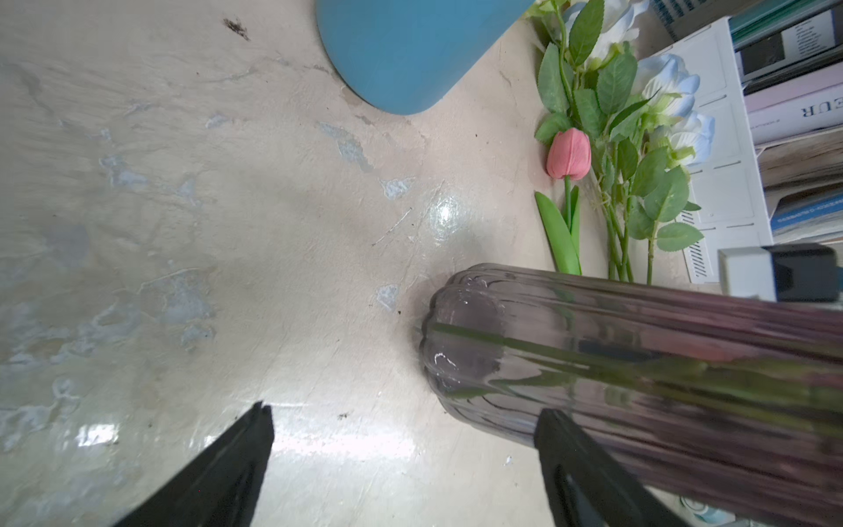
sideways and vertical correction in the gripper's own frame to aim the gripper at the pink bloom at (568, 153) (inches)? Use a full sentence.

The in-plane displacement from the gripper axis to the pink bloom at (568, 153) amounts to 6 in right and 2 in up.

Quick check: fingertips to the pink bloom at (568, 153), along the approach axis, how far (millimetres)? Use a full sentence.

Along the gripper's pointing direction, the pink bloom at (568, 153) lies ahead of the fingertips by 215 mm.

